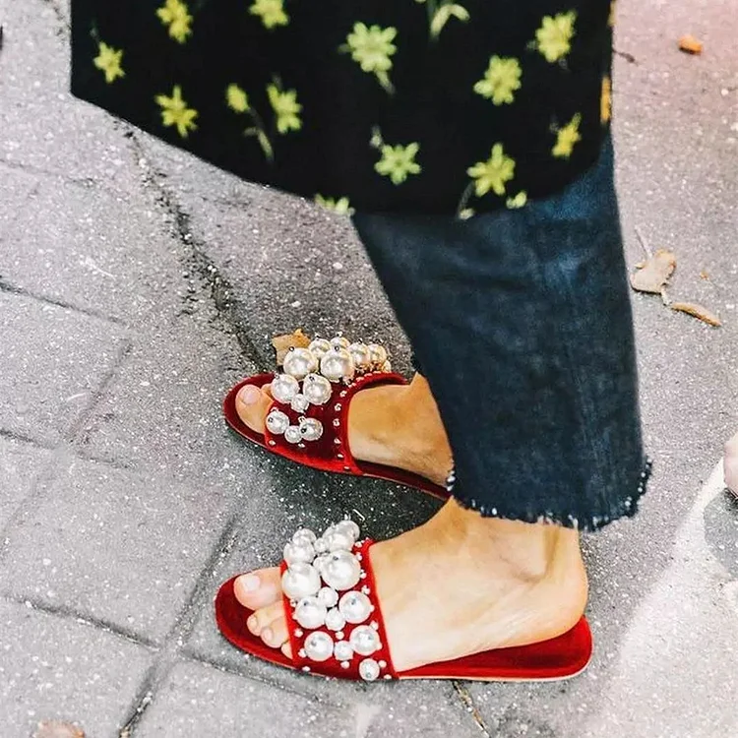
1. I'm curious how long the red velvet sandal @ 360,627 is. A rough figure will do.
27 cm, roughly.
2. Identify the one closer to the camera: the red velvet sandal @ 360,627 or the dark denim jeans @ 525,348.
The dark denim jeans is nearer the lens.
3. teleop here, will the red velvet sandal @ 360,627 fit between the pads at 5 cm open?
nope
